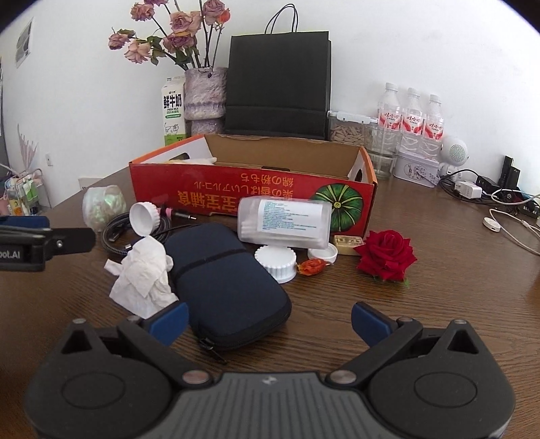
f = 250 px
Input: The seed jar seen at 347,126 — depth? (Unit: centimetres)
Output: 51.8 cm.
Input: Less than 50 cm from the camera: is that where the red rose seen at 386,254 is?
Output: Yes.
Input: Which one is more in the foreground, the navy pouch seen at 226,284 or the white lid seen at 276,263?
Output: The navy pouch.
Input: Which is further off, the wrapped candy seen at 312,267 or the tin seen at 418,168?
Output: The tin.
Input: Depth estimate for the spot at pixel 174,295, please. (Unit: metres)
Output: 0.179 m.
